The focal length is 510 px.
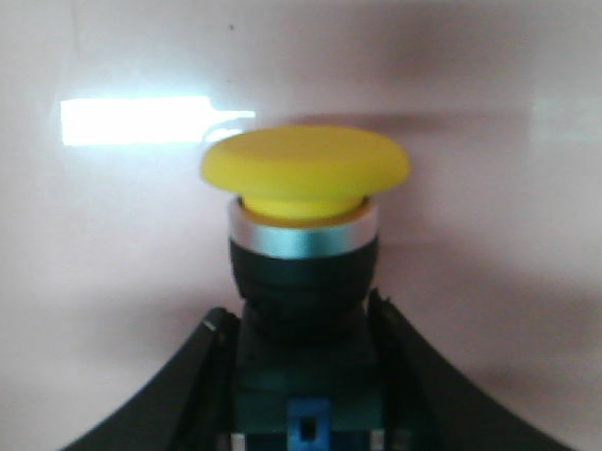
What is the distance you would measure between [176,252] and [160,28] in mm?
58

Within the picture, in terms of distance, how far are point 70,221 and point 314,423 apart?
8.7cm

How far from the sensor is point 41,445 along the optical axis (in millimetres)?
156

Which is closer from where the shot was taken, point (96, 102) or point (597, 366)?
point (96, 102)

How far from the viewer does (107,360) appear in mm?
150

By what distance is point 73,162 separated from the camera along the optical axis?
135 mm

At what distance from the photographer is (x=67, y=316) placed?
0.478 ft

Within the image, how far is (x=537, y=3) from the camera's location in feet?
0.418

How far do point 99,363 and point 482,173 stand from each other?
119mm

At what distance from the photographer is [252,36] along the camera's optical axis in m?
0.128

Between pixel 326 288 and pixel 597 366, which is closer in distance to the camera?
pixel 326 288

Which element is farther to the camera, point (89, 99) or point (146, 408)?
point (89, 99)

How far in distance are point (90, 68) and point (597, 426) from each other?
175 mm

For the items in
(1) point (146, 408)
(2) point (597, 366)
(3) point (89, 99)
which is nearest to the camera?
(1) point (146, 408)

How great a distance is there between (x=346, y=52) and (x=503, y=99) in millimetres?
42

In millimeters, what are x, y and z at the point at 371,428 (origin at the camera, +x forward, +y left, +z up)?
(96, -13, -37)

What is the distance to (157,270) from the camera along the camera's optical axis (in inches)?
5.63

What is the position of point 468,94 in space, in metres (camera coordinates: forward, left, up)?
(0.133, -0.043, 0.034)

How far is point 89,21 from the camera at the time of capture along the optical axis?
126 mm

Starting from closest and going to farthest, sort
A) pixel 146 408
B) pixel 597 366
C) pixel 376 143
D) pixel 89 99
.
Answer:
pixel 146 408, pixel 376 143, pixel 89 99, pixel 597 366

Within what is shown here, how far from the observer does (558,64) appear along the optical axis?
5.18 inches

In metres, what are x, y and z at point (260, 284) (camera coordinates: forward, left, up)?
(0.091, 0.007, -0.010)

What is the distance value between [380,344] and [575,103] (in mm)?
86
